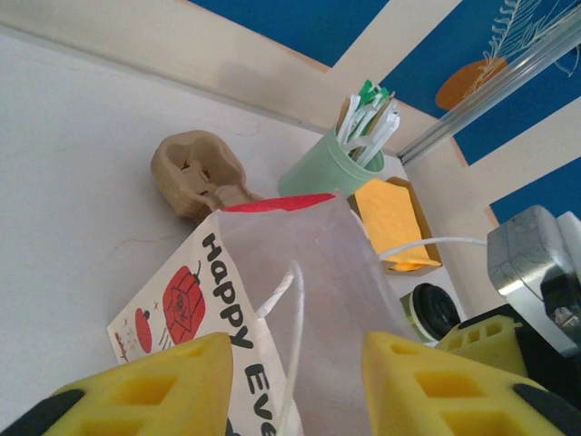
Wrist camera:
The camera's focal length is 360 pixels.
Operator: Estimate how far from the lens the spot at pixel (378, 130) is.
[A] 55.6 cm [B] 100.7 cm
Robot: A
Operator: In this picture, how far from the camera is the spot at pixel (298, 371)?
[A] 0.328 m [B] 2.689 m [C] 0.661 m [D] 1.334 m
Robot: A
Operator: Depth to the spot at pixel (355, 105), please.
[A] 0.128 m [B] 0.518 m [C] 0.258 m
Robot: B
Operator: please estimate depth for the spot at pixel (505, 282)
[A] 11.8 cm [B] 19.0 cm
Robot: A
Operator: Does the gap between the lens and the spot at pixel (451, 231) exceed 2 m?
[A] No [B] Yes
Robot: A
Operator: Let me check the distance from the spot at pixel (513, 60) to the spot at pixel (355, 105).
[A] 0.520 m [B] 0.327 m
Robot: A
